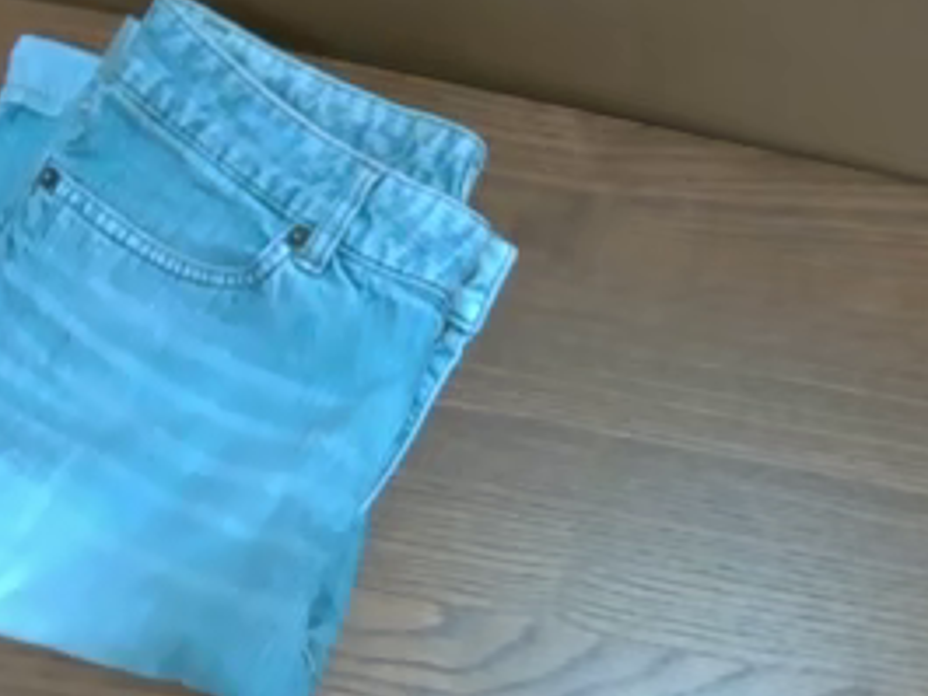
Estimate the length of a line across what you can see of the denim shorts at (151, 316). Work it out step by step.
Real size ≈ 26.2 cm
Endpoints: (2, 636), (275, 53)
Apparent size = sqrt((275 - 2)^2 + (636 - 53)^2) = 644 px
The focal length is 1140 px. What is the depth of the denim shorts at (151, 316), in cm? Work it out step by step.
Depth = focal length * real size / apparent size = 1140 * 26.2 / 644 = 46.4 cm
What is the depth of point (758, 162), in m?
0.565
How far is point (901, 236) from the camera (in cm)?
56.1
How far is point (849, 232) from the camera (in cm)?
55.8
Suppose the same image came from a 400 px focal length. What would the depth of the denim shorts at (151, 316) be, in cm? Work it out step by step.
Depth = focal length * real size / apparent size = 400 * 26.2 / 644 = 16.3 cm
